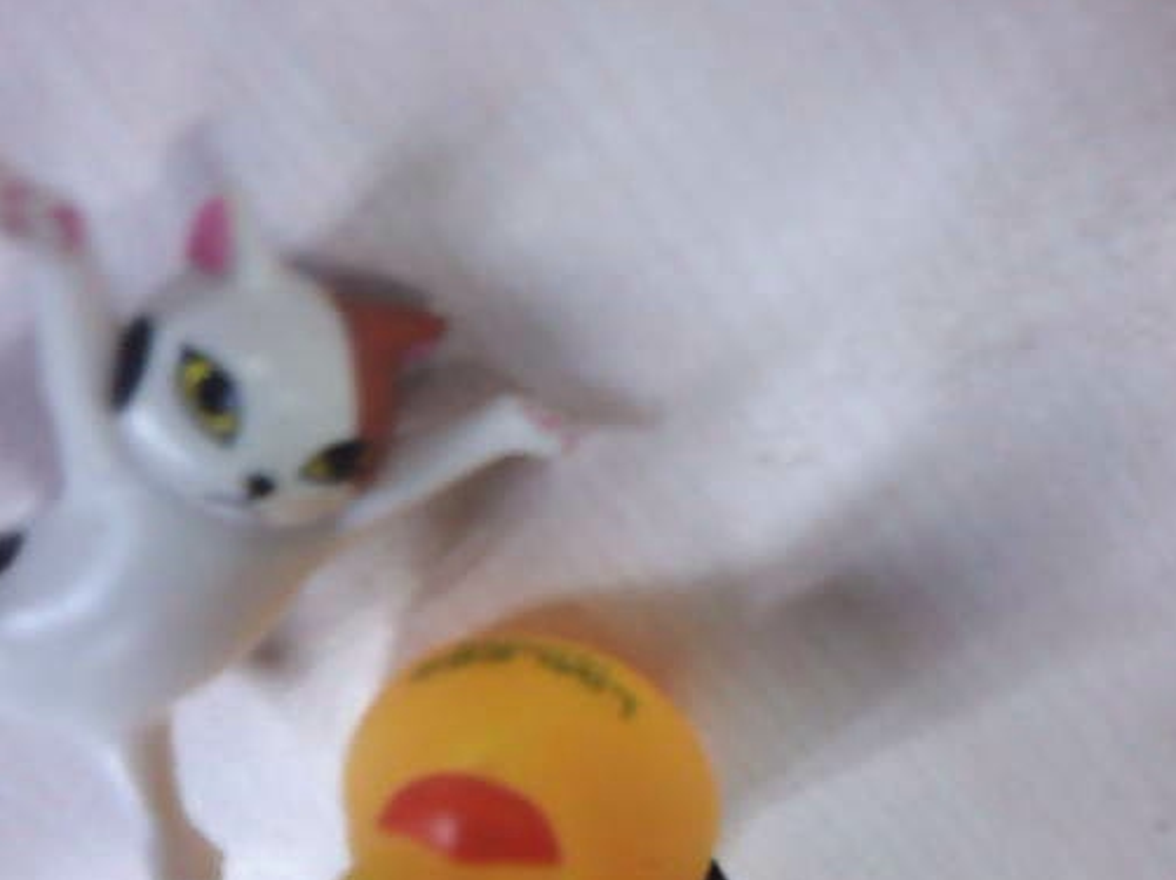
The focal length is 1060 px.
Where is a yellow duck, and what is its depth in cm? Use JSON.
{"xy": [508, 843], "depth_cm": 7.1}
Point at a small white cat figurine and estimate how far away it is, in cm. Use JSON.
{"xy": [193, 491], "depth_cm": 7.2}
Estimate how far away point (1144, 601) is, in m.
0.095
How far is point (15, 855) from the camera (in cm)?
11.6
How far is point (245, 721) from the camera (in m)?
0.106
